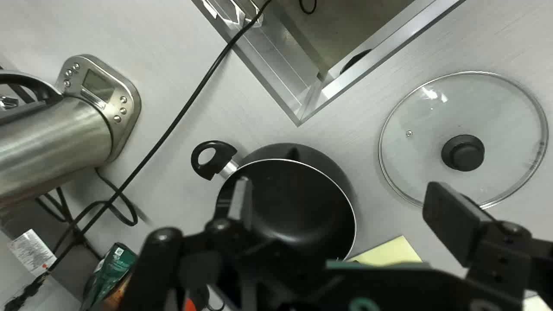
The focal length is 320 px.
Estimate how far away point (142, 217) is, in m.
0.757
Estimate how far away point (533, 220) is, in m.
0.564
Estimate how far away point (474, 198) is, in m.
0.571
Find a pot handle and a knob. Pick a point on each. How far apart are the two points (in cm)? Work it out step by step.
Pot handle: at (206, 169), depth ≈ 51.8 cm
Knob: at (463, 147), depth ≈ 47.5 cm
Offset across the image ≈ 39.7 cm
Depth offset = 51.8 - 47.5 = 4.3 cm
Total distance = √(offset across the image² + depth offset²) = √(39.7² + 4.3²) = 39.9 cm
